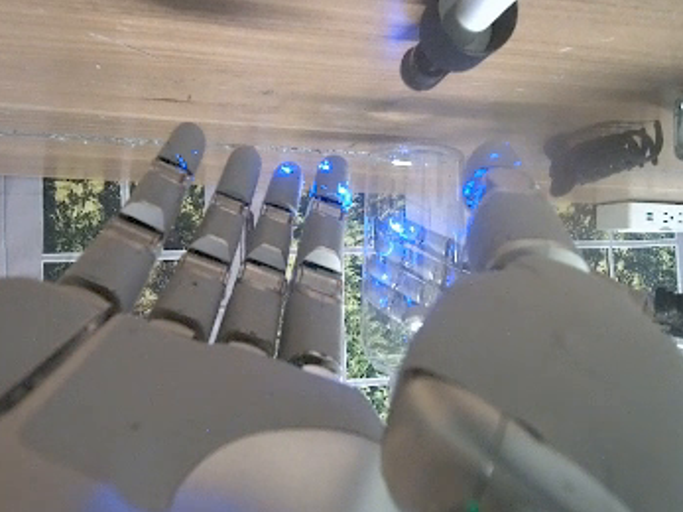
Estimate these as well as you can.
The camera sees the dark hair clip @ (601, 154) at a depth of 35 cm.
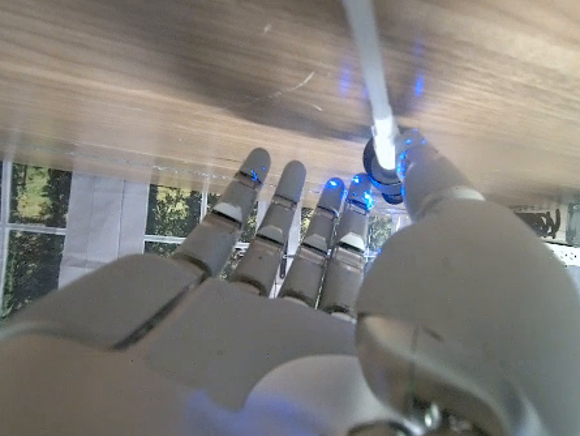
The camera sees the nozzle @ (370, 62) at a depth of 10 cm.
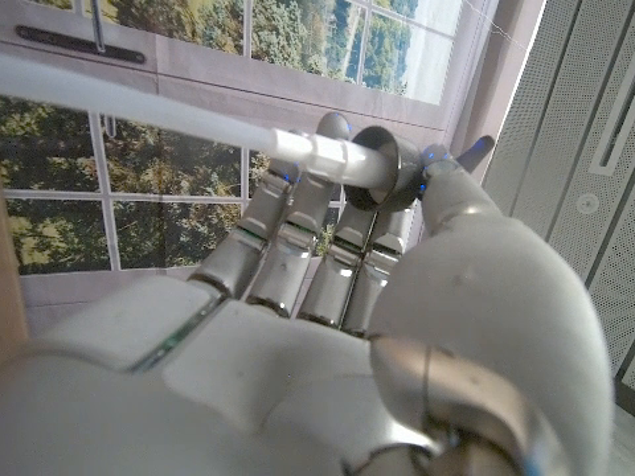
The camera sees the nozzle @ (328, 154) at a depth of 11 cm.
